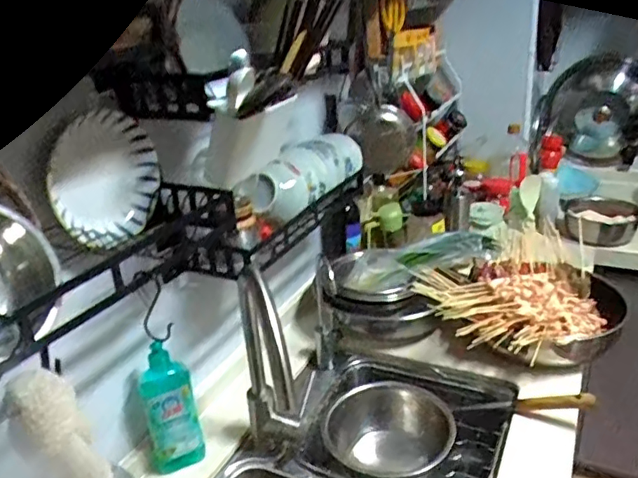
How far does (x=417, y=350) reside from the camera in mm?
1031

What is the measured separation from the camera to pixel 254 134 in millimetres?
722

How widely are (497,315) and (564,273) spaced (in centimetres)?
23.0

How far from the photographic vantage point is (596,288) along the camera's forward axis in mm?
1039

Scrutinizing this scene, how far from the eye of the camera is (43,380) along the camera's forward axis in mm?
480

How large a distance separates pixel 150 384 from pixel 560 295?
70.9 centimetres

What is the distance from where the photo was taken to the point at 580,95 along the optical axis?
1.669m

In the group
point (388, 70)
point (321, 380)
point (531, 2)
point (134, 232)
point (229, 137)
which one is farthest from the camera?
point (531, 2)

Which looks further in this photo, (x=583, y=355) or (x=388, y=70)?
(x=388, y=70)

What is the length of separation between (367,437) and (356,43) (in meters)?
0.776

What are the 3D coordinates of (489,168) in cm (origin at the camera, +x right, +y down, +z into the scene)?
(50.0, -20.7, 161.7)

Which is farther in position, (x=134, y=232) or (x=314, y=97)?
(x=314, y=97)

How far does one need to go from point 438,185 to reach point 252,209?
0.718 meters

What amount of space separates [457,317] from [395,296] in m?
0.142

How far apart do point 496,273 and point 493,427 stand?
0.309 metres

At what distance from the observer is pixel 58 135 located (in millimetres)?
625

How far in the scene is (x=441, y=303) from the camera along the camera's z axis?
1007mm

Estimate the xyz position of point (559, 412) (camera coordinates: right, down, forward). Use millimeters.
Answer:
(368, 266, 842)

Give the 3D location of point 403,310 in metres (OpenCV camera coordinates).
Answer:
(0.159, 0.135, 1.034)

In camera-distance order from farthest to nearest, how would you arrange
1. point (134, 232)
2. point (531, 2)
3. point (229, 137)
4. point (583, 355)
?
1. point (531, 2)
2. point (583, 355)
3. point (134, 232)
4. point (229, 137)

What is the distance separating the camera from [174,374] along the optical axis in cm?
79.6

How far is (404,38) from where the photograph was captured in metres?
1.349

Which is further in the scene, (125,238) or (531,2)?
(531,2)
